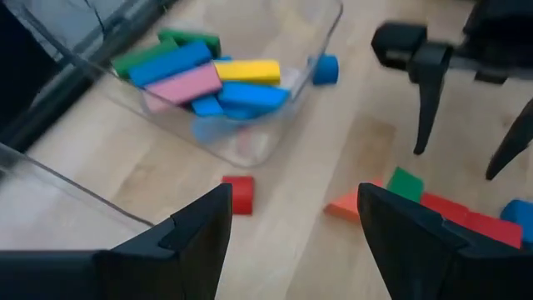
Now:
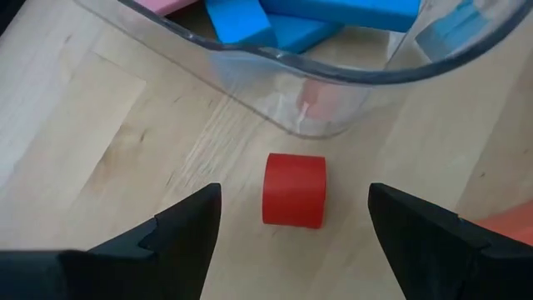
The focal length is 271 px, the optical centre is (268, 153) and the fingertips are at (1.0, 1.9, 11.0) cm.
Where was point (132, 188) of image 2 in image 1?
[142, 200]
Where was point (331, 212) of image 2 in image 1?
[256, 206]
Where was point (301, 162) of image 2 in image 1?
[240, 180]
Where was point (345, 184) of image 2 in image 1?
[265, 192]
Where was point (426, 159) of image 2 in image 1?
[306, 176]
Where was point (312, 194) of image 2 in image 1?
[247, 197]
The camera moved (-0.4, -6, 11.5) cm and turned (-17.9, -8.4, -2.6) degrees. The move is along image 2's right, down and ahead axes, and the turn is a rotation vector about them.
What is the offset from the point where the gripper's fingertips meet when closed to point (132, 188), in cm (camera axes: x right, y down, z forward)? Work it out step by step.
Same point in image 1: (142, 200)
Lens distortion: small
With the camera's turn undone = (142, 200) rotated by (17.9, 8.4, 2.6) degrees = (188, 110)
Shift in y = 110 − 188 = -78 px
Pixels from centre = 110 − 153 = -43 px
Depth = (focal length × move down − pixels from centre × move ahead) / shift = (271 × (-6) − (-43) × 11.5) / (-78) = (-1626 − (-494.5)) / (-78) = -1131.5 / (-78) = 14.5 cm
Right of the camera = (x − centre x) × depth / focal length = (132 − 268) × 14.5 / 271 = -7.3 cm
Down from the camera = (y − centre y) × depth / focal length = (188 − 153) × 14.5 / 271 = 1.9 cm
From the fingertips = (right, down, depth) − fingertips = (-7.3, 1.9, 14.5) − (1.0, 1.9, 11.0) = (-8.3, 0.0, 3.5) cm
Between the fingers? no
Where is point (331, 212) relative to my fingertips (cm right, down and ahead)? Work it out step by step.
Same point in image 1: (256, 206)
Lens distortion: small
With the camera's turn undone = (256, 206) rotated by (17.9, 8.4, 2.6) degrees = (296, 121)
Shift in y = 121 − 212 = -91 px
Pixels from centre = 121 − 153 = -32 px
Depth = (focal length × move down − pixels from centre × move ahead) / shift = (271 × (-6) − (-32) × 11.5) / (-91) = (-1626 − (-368)) / (-91) = -1258 / (-91) = 13.8 cm
Right of the camera = (x − centre x) × depth / focal length = (331 − 268) × 13.8 / 271 = 3.2 cm
Down from the camera = (y − centre y) × depth / focal length = (212 − 153) × 13.8 / 271 = 3.0 cm
From the fingertips = (right, down, depth) − fingertips = (3.2, 3.0, 13.8) − (1.0, 1.9, 11.0) = (2.2, 1.1, 2.8) cm
Between the fingers? no
